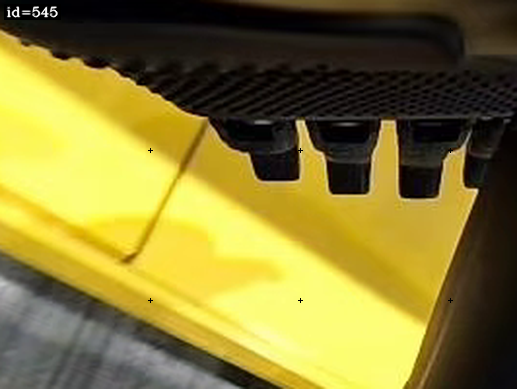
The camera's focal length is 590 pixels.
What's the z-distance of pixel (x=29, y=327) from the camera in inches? 20.3 inches
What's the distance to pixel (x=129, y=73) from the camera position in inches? 3.3 inches
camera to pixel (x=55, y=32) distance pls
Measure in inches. 2.7 inches
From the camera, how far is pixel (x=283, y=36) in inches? 2.5 inches
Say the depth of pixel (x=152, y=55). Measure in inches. 2.8 inches
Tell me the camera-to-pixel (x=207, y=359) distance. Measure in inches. 22.1 inches
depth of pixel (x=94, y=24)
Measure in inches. 2.6 inches
